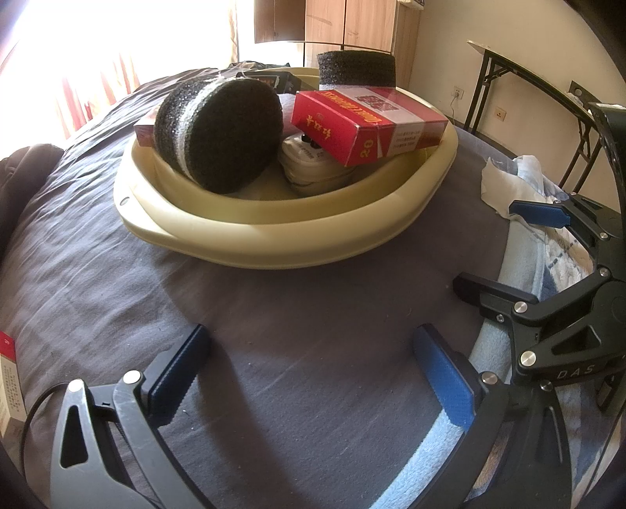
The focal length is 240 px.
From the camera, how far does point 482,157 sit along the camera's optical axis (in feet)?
0.616

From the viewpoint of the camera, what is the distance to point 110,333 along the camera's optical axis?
97 millimetres

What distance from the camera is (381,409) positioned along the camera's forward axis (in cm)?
8.8

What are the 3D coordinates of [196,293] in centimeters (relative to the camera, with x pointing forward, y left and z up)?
(11.8, 6.1, -2.1)

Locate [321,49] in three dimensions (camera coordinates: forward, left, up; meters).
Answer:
(1.257, -0.084, 1.456)

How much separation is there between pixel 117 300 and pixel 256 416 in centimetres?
10.5

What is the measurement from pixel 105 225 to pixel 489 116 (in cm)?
203.8

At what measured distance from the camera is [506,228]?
0.448 ft

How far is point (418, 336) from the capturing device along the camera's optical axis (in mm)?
99

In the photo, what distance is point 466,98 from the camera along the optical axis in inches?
47.10

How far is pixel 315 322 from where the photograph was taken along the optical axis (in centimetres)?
11.2

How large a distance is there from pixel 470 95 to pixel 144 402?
202.6 centimetres

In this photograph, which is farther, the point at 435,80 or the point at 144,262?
the point at 435,80

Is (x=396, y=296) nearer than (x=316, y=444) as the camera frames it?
No

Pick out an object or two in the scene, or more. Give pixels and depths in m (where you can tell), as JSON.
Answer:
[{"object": "round black sponge", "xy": [219, 133]}, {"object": "grey bedsheet", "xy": [274, 313], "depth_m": 0.114}]

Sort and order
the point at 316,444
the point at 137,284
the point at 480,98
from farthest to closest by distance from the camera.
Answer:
the point at 480,98 → the point at 137,284 → the point at 316,444

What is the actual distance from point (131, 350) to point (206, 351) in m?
0.048

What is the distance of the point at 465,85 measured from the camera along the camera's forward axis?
3.710ft
